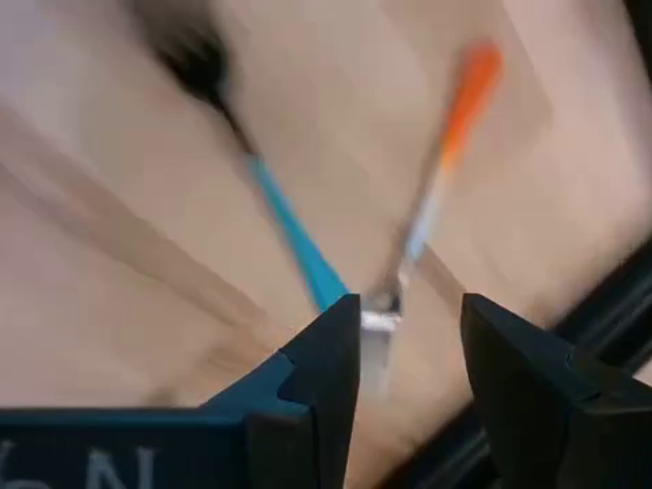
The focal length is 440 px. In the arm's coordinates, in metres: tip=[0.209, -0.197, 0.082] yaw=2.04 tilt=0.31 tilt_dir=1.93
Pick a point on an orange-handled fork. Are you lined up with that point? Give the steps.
Orange-handled fork: at (453, 121)
Spot straight below the gripper: (339, 205)
Gap right in the image ≈ 0.053 m
Gap up in the image ≈ 0.033 m
Image right, in the arm's axes = (cos(yaw), sin(yaw)) = (cos(2.04), sin(2.04)) = (-0.452, 0.892)
Image up, in the arm's axes = (-sin(yaw), cos(yaw)) = (-0.892, -0.452)
Move = gap right × image right + gap up × image up = 0.053 × (-0.452, 0.892) + 0.033 × (-0.892, -0.452) = (-0.053, 0.032) m
Goal = tip + move = (0.209, -0.197) + (-0.053, 0.032) = (0.156, -0.165) m
Distance to move = √((-0.053)² + 0.032²) = 0.062 m
Lined up (within 0.02 m)? 0.062 ≥ 0.02, so no
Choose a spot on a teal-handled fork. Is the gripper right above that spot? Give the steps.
Teal-handled fork: at (287, 227)
Spot straight below the gripper: (339, 205)
Gap right in the image ≈ -0.022 m
Gap up in the image ≈ -0.007 m
Image right, in the arm's axes = (cos(yaw), sin(yaw)) = (cos(2.04), sin(2.04)) = (-0.452, 0.892)
Image up, in the arm's axes = (-sin(yaw), cos(yaw)) = (-0.892, -0.452)
Move = gap right × image right + gap up × image up = -0.022 × (-0.452, 0.892) + (-0.007) × (-0.892, -0.452) = (0.016, -0.016) m
Goal = tip + move = (0.209, -0.197) + (0.016, -0.016) = (0.225, -0.213) m
Distance to move = √(0.016² + (-0.016)²) = 0.023 m
Lined up (within 0.02 m)? 0.023 ≥ 0.02, so no
